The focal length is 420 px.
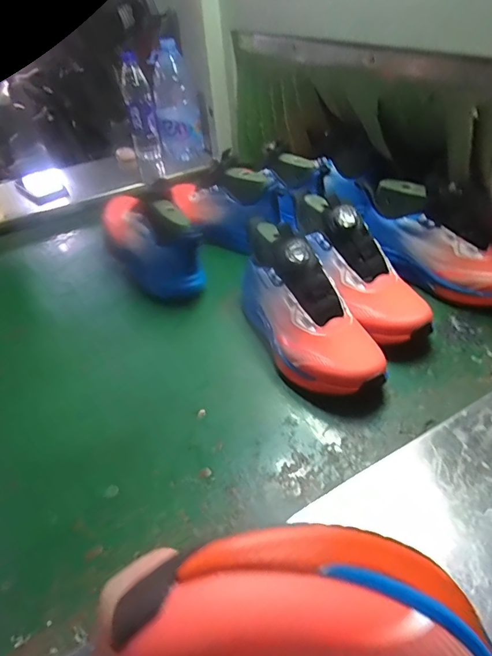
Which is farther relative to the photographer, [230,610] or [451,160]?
[451,160]

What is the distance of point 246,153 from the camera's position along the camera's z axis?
1.031 metres

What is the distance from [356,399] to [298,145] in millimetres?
630

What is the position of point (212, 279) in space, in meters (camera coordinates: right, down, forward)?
(-0.057, -0.084, 0.725)

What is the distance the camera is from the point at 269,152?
0.765 metres

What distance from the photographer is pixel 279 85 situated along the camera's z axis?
0.828m

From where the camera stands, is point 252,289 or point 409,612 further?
point 252,289

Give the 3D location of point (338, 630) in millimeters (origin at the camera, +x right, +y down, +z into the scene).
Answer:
(29, 94, 132)

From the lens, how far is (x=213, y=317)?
65.5 centimetres

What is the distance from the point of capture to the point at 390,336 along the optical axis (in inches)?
20.65

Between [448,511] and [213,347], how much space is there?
34.2 cm

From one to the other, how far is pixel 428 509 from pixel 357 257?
0.317 metres

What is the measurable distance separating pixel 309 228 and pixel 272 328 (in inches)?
7.12

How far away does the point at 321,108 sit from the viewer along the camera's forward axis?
0.788 meters

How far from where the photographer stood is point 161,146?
3.604ft

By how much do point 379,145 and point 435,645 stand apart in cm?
73.3

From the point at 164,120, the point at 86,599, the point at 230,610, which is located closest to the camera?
the point at 230,610

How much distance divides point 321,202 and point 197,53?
24.52 inches

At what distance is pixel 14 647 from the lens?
0.333m

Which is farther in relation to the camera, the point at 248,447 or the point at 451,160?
the point at 451,160

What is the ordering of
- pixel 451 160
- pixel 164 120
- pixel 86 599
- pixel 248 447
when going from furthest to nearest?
1. pixel 164 120
2. pixel 451 160
3. pixel 248 447
4. pixel 86 599

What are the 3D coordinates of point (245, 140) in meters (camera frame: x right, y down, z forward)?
(-0.002, -0.447, 1.008)

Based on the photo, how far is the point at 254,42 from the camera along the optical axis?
83.7 centimetres
